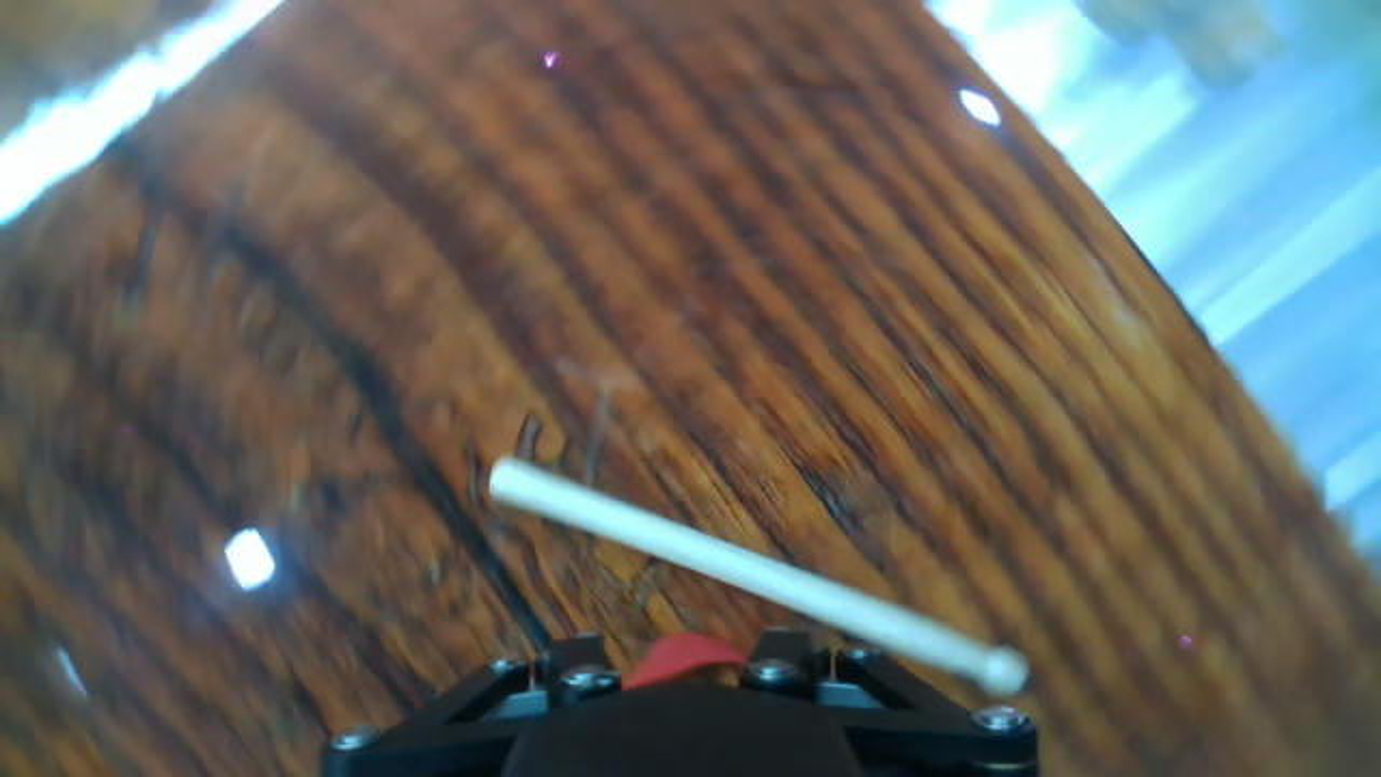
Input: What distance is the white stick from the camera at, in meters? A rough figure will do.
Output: 0.39
